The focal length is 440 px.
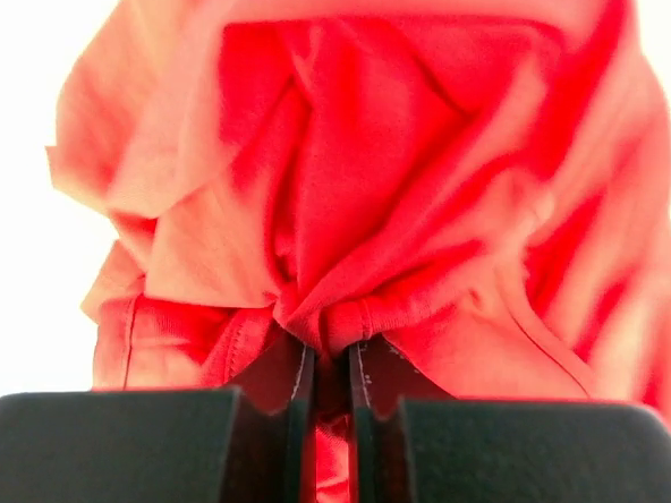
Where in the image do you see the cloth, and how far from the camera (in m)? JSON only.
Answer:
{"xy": [405, 187], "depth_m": 0.119}

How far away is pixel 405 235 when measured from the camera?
11.2 centimetres

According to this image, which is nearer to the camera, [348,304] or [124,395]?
[124,395]

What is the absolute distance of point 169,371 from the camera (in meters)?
0.125

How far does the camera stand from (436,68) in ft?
0.403

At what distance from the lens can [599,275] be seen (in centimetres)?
15.3

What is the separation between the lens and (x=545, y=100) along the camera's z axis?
0.444 ft

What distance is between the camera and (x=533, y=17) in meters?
0.125

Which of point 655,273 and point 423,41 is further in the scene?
point 655,273

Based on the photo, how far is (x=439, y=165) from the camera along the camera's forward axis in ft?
0.393

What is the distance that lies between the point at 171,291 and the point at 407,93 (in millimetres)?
85

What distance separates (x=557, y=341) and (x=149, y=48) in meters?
0.161

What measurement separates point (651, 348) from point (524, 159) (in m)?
0.092

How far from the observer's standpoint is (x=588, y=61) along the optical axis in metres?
0.136

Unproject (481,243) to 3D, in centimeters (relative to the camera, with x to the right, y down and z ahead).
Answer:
(4.1, -0.2, 12.5)

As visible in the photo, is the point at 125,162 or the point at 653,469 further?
the point at 125,162

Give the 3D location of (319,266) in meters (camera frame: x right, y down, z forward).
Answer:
(-0.004, 0.004, 0.112)

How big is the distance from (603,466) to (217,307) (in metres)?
0.110
